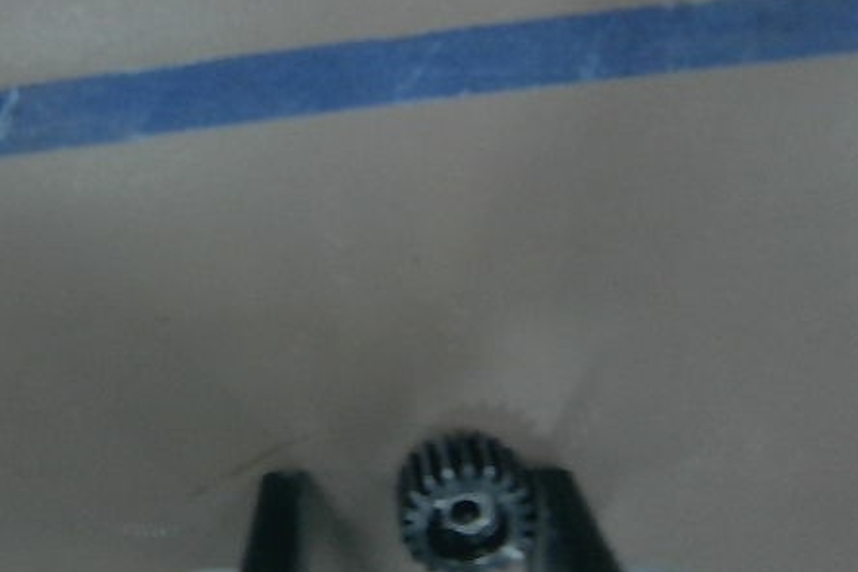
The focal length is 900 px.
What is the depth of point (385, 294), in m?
0.141
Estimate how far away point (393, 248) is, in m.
0.139
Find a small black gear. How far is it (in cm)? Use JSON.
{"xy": [466, 505], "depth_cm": 14.9}
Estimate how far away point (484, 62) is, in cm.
13.1
